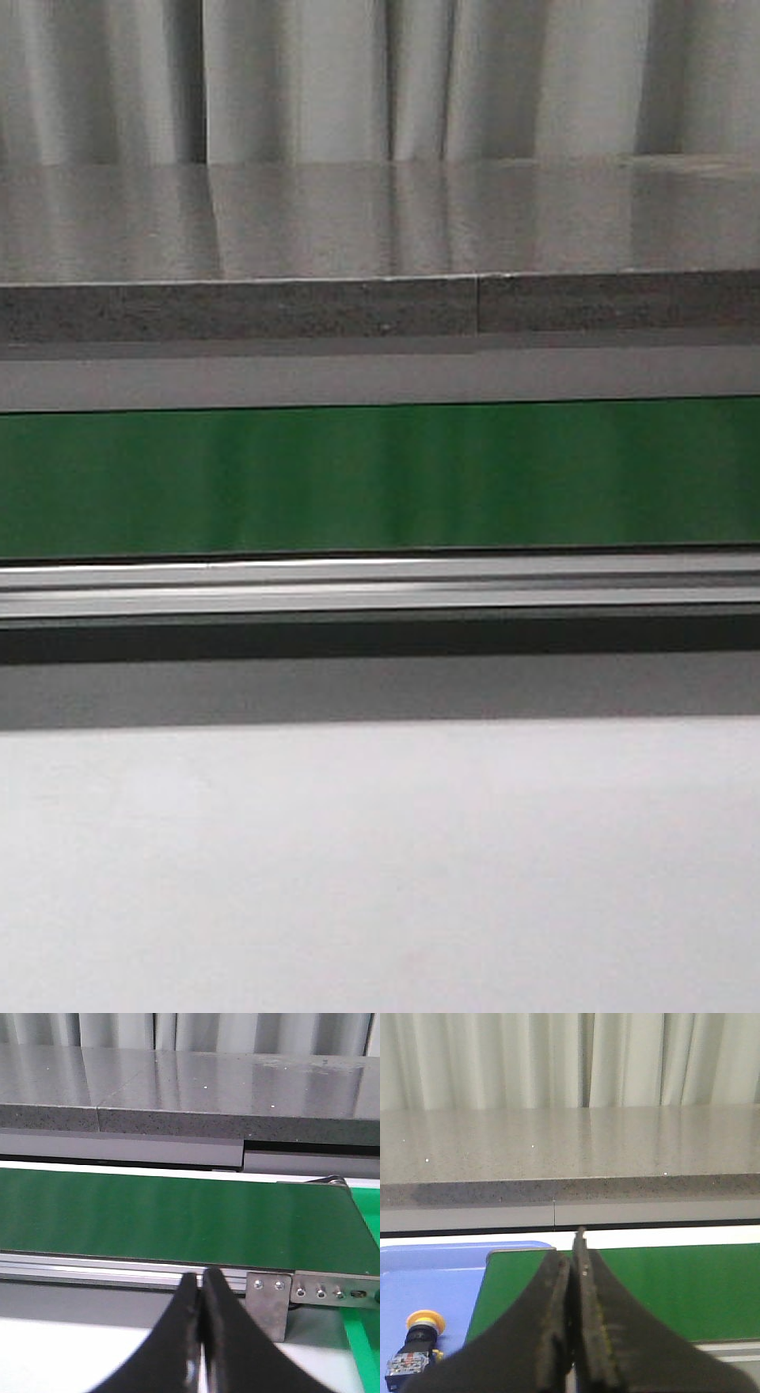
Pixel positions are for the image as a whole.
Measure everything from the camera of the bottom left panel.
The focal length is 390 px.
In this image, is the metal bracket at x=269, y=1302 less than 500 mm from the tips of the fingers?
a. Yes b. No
a
